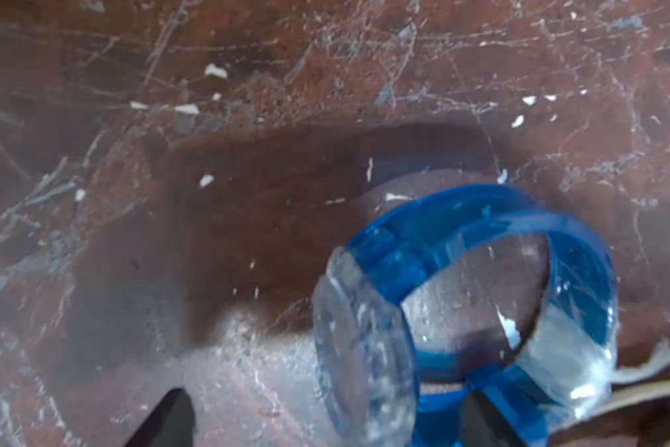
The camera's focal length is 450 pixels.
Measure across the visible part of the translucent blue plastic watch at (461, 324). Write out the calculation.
Physical span: about 7.7 cm
Edges: (317, 358), (615, 289)
Span in the image = sqrt((615 - 317)^2 + (358 - 289)^2) = 306 px
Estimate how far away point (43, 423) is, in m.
0.12
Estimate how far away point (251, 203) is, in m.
0.12
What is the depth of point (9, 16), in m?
0.10
